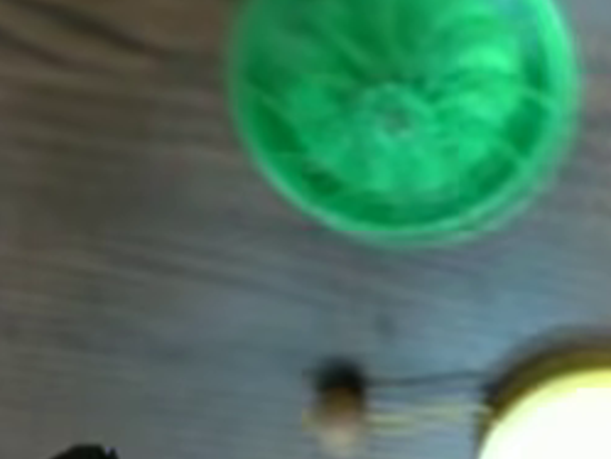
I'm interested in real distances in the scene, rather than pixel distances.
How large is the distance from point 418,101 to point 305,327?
0.066 m

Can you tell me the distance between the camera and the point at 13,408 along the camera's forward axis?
7.30 inches

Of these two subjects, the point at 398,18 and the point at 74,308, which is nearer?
the point at 398,18

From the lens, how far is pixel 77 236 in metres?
0.163

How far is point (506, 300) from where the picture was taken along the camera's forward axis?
0.157 meters

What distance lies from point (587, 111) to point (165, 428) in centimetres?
11.3

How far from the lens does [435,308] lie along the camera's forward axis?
0.160 meters

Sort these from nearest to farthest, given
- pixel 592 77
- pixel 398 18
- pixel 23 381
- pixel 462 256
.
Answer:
1. pixel 398 18
2. pixel 592 77
3. pixel 462 256
4. pixel 23 381

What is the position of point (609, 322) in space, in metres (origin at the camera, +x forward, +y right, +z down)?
(0.156, 0.062, 0.019)

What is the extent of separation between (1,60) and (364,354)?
0.087 meters

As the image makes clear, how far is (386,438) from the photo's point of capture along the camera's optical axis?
0.177 metres

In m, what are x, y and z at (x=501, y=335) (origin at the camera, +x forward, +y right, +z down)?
(0.160, 0.040, 0.022)

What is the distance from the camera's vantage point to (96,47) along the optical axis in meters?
0.145

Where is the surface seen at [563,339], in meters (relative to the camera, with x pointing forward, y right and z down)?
(0.159, 0.053, 0.023)

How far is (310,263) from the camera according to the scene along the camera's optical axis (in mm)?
159

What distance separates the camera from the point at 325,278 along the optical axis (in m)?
0.160

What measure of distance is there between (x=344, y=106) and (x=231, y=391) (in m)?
0.082

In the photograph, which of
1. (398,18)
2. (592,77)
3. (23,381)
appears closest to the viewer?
(398,18)

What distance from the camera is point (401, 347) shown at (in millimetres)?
165

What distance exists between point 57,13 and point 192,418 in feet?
0.288

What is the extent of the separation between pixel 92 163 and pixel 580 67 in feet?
0.296

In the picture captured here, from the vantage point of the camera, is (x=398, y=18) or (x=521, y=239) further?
(x=521, y=239)

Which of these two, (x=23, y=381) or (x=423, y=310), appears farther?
(x=23, y=381)
